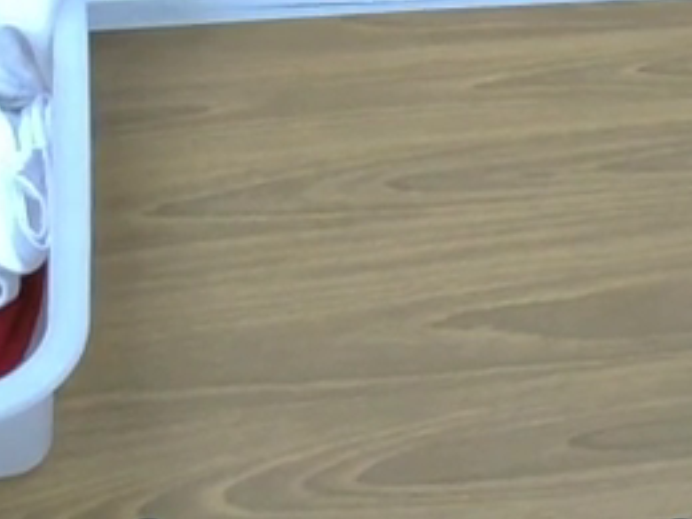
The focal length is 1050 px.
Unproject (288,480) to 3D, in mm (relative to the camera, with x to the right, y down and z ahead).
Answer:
(-24, 94, 441)

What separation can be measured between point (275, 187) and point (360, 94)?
0.275 ft

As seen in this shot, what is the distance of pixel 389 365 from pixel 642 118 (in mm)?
222

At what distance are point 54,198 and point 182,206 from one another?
0.470ft

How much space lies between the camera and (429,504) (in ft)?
1.420

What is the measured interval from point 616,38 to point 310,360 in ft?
0.961

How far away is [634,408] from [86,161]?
0.256 metres

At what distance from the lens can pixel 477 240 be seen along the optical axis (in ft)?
1.735

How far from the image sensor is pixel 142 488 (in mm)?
441

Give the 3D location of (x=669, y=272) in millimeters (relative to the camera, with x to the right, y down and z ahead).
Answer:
(162, 6, 515)

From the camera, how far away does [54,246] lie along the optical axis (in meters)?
0.389

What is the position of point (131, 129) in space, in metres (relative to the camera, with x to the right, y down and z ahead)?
(-0.112, -0.067, 0.582)

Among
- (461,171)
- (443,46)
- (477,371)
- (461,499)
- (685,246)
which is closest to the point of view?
(461,499)

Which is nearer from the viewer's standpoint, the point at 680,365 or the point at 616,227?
the point at 680,365

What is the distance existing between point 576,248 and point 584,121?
95 millimetres

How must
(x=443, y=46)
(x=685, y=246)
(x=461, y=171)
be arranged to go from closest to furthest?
(x=685, y=246)
(x=461, y=171)
(x=443, y=46)

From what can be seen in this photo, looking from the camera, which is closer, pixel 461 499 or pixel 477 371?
pixel 461 499

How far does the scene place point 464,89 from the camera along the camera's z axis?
0.604 meters

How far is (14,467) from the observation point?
0.432 m

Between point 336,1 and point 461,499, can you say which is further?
point 336,1

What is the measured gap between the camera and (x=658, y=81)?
1.994 ft

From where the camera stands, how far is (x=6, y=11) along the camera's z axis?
1.513 feet

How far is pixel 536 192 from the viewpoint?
1.807 ft
